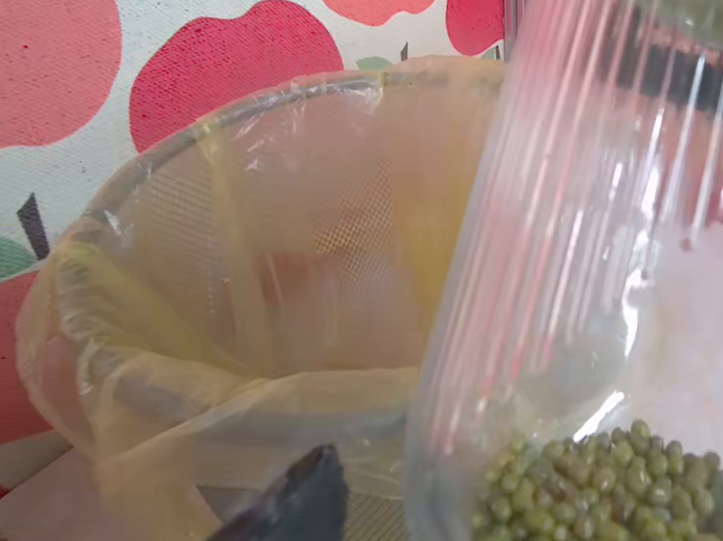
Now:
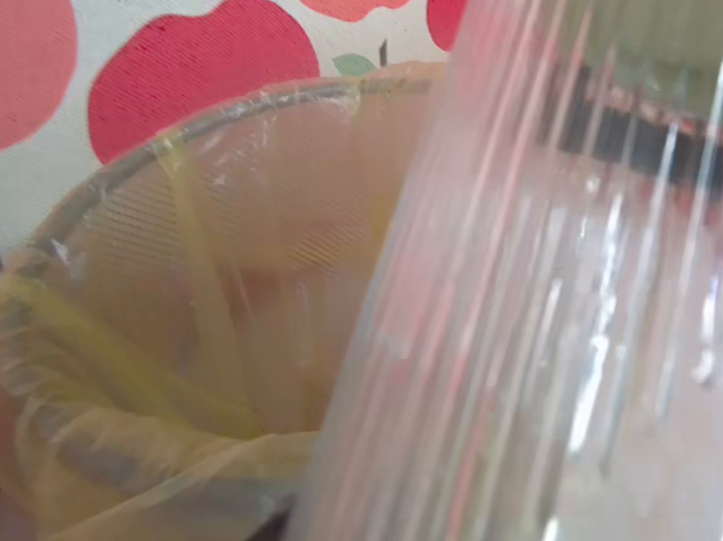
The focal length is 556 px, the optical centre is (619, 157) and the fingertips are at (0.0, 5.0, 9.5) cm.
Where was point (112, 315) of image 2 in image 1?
[157, 283]
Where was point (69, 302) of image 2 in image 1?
[120, 266]
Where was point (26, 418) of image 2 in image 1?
[86, 359]
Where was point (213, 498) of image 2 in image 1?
[251, 430]
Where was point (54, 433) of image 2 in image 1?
[111, 371]
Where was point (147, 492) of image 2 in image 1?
[194, 419]
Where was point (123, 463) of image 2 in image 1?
[172, 398]
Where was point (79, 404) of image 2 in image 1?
[132, 349]
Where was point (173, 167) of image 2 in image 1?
[211, 151]
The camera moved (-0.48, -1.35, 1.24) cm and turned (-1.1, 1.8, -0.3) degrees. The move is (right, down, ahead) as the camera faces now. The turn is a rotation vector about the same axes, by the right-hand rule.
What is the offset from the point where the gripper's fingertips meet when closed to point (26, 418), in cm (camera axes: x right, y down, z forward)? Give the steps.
Same point in image 1: (86, 359)
Lens distortion: small
Corrected for the turn = (86, 359) rotated by (1.1, -1.8, 0.3) degrees = (54, 350)
Shift in y = 350 - 418 = -68 px
Pixels from centre = 350 - 157 = 193 px
Depth = (focal length · move down - pixels from centre · move ahead) / shift = (556 · (-1.35) - 193 · 1.24) / (-68) = (-750.6 - 239.32) / (-68) = -989.92 / (-68) = 14.6 cm
Right of the camera ≈ -15.6 cm
Down from the camera ≈ 6.4 cm
Offset = (right, down, depth) - fingertips = (-15.6, 6.4, 14.6) - (0.0, 5.0, 9.5) = (-15.6, 1.4, 5.1) cm
Between the fingers? no
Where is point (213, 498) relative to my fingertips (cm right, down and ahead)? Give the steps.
Same point in image 1: (251, 430)
Lens distortion: small
Corrected for the turn = (251, 430) rotated by (1.1, -1.8, 0.3) degrees = (227, 421)
Shift in y = 421 - 498 = -77 px
Pixels from centre = 421 - 157 = 264 px
Depth = (focal length · move down - pixels from centre · move ahead) / shift = (556 · (-1.35) - 264 · 1.24) / (-77) = (-750.6 - 327.36) / (-77) = -1077.96 / (-77) = 14.0 cm
Right of the camera ≈ -10.3 cm
Down from the camera ≈ 8.1 cm
Offset = (right, down, depth) - fingertips = (-10.3, 8.1, 14.0) - (0.0, 5.0, 9.5) = (-10.3, 3.1, 4.5) cm
Between the fingers? no
